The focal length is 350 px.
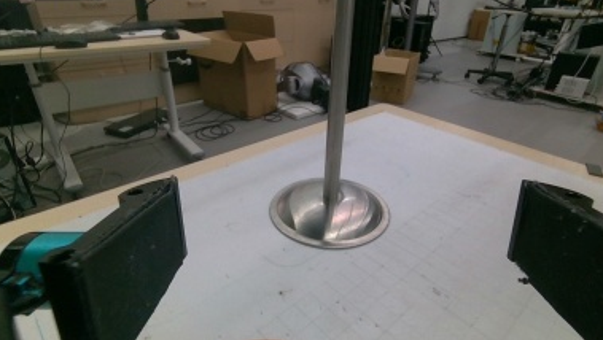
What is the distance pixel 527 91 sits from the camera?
323.8 cm

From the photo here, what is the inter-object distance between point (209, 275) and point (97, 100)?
1.800 meters

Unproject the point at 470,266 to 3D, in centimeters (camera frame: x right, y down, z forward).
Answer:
(17.6, 10.0, 35.1)

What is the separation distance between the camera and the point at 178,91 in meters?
2.656

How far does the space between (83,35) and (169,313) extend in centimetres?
150.2

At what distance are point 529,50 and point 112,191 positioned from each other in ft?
19.579

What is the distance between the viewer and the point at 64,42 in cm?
130.6

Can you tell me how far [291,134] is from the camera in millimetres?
670

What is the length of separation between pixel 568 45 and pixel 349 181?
3644 mm

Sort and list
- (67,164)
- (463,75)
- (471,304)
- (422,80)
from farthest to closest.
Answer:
(463,75) > (422,80) > (67,164) > (471,304)

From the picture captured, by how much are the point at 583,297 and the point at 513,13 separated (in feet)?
15.483

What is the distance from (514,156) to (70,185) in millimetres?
1715

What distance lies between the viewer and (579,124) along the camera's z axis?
8.471 ft

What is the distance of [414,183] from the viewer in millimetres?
501

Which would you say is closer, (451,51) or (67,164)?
(67,164)

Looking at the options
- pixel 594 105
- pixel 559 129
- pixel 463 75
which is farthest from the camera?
pixel 463 75

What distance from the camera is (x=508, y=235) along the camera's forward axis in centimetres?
39.5

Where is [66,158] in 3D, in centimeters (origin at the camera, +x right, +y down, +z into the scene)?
(-119.3, -6.0, 176.5)

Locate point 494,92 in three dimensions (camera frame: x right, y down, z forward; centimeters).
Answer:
(187.7, -75.2, 329.9)

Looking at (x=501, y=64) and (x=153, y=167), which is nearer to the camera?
(x=153, y=167)

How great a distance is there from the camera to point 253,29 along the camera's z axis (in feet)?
7.987

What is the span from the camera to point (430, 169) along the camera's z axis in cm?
54.1

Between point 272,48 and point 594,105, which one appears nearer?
point 272,48
